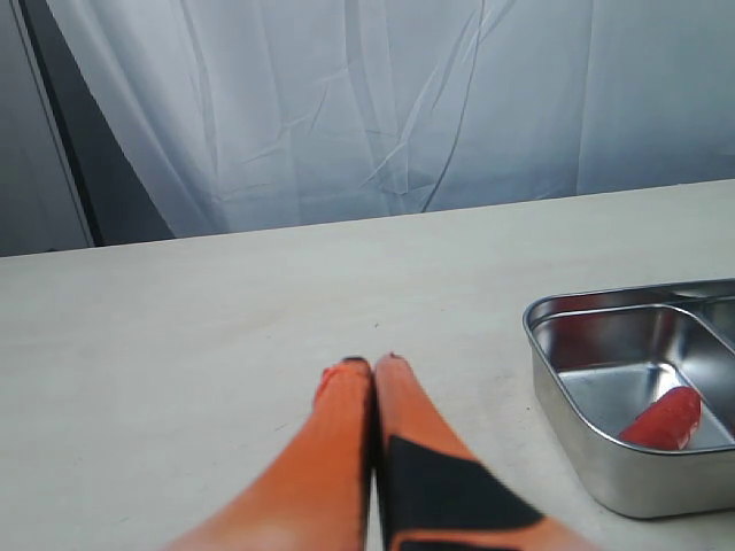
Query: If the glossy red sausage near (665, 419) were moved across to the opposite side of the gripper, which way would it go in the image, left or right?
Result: Left.
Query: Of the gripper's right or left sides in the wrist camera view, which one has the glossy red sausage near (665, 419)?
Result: Right.
